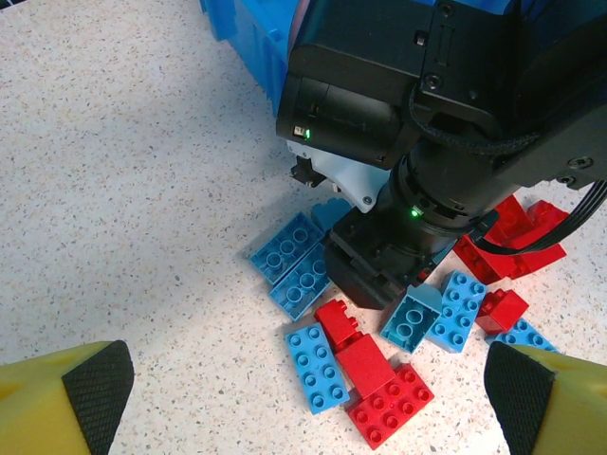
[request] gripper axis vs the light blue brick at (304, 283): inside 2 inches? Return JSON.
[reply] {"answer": false}
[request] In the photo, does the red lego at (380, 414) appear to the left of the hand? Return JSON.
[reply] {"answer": false}
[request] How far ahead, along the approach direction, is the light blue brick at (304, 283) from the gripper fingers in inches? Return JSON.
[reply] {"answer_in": 7.5}
